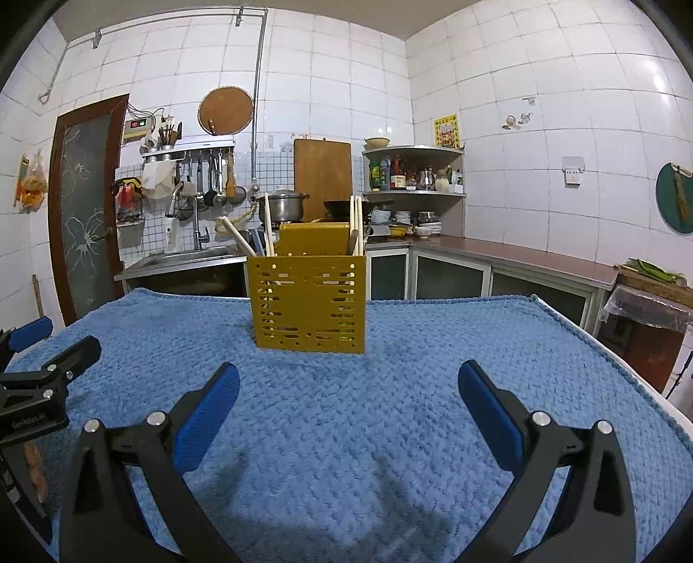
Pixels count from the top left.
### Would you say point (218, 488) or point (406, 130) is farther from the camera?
Point (406, 130)

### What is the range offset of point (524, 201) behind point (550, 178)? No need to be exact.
Approx. 0.2 m

